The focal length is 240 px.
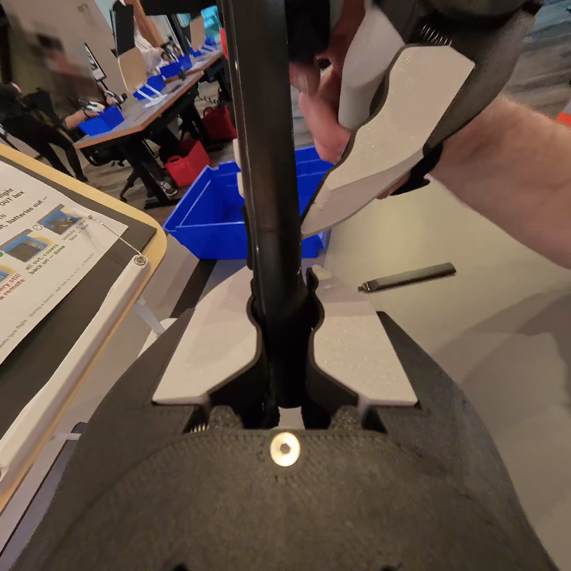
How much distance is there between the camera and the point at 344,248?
0.43m

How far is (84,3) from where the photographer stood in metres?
4.31

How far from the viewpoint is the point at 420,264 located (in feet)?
1.20

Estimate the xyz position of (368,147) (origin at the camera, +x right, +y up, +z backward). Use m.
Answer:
(0.031, 0.051, -0.089)

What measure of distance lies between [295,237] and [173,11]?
0.422 ft

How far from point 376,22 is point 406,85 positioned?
0.151 feet

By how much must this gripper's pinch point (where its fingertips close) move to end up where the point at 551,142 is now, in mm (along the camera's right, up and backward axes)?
(182, 88, -21)

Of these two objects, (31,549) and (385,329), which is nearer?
(31,549)

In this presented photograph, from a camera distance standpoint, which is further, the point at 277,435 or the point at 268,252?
the point at 268,252

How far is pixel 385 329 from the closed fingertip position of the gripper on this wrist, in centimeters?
7.3

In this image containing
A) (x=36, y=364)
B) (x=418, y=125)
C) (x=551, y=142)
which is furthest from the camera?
(x=36, y=364)

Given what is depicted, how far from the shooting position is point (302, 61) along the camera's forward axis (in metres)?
0.12

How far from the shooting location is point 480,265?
337 mm

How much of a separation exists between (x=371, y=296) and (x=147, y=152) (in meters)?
2.71

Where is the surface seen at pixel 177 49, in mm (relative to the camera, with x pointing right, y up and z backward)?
(-1263, 2746, -2791)

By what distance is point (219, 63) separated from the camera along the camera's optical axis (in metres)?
2.82

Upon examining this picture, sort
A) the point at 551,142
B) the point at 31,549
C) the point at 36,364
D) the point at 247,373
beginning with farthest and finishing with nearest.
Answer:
the point at 36,364 → the point at 551,142 → the point at 247,373 → the point at 31,549

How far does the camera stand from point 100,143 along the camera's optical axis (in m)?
2.00

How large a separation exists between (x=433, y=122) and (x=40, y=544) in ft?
0.50

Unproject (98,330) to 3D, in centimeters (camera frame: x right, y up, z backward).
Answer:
(-17.0, -4.1, -21.8)

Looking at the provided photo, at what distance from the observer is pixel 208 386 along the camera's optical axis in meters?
0.07

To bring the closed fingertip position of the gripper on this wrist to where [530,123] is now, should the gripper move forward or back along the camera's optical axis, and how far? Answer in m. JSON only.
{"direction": "forward", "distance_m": 0.018}

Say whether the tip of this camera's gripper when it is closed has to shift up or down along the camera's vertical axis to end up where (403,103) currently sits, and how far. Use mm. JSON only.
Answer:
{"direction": "up", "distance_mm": 58}

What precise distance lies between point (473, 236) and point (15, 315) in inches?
21.72

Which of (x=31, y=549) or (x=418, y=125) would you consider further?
(x=418, y=125)

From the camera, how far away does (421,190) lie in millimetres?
458
